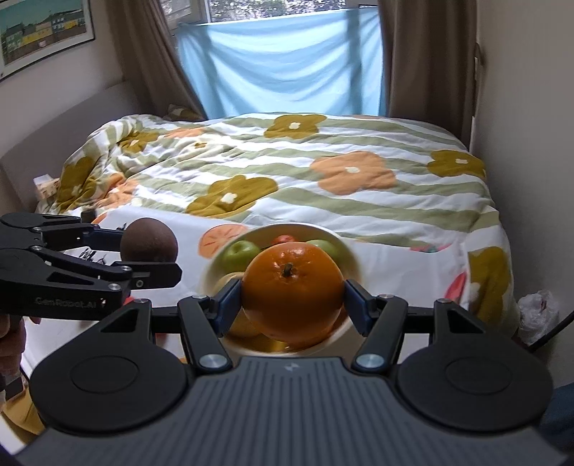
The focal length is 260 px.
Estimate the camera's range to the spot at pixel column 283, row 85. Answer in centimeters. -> Approximately 148.3 centimeters
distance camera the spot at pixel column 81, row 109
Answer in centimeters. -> Approximately 110.8 centimeters
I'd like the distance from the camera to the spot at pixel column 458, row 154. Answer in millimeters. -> Approximately 867 millimeters
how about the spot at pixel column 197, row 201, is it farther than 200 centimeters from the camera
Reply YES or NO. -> NO
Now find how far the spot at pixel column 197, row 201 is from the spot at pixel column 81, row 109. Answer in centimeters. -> Approximately 111.0 centimeters
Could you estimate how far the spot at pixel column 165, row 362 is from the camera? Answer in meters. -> Approximately 0.052 meters
